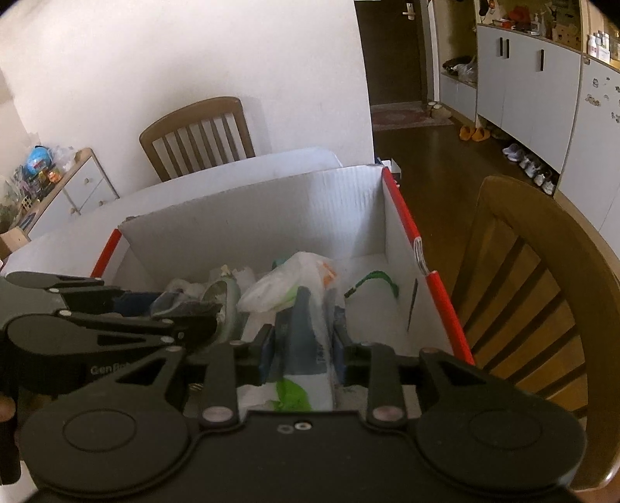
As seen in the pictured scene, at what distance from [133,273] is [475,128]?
99.01 inches

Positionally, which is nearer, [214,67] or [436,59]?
[214,67]

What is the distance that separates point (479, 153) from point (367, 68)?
1290mm

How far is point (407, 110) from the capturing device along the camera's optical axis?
235.0 centimetres

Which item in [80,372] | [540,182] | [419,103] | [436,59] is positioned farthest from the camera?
[419,103]

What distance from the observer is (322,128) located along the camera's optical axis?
1.168 m

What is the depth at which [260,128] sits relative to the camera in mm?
1133

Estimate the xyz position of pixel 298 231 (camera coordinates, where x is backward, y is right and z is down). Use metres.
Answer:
(-0.283, -0.006, -0.033)

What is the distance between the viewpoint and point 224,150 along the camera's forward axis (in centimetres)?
112.7

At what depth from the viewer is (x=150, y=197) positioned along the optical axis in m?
0.526

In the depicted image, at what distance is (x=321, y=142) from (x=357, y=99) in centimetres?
26.0

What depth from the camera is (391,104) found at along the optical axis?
245.9 centimetres

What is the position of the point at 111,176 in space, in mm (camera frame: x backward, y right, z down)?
(-1143, -954, -440)

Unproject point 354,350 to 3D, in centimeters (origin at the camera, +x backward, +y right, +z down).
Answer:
(-10.0, 1.8, 3.1)

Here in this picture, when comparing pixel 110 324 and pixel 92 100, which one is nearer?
pixel 110 324

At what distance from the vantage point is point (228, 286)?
242 mm

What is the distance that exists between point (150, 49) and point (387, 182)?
1.169 meters

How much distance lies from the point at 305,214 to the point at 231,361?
20.3 centimetres

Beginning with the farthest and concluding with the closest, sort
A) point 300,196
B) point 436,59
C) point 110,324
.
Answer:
point 436,59
point 300,196
point 110,324

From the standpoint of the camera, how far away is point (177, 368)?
7.6cm

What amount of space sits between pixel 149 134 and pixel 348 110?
844mm

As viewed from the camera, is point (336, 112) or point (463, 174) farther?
point (463, 174)

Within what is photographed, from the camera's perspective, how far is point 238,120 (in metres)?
0.996
